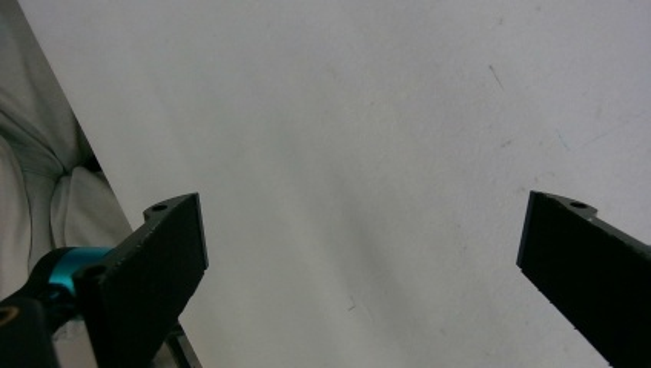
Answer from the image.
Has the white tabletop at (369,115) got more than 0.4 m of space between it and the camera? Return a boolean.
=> false
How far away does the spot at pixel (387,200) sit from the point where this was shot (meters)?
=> 0.194 m
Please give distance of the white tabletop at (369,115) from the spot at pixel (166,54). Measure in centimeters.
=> 13.4 cm
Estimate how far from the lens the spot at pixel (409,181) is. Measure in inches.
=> 7.6 in
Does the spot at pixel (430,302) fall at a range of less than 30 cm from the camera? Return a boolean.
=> true
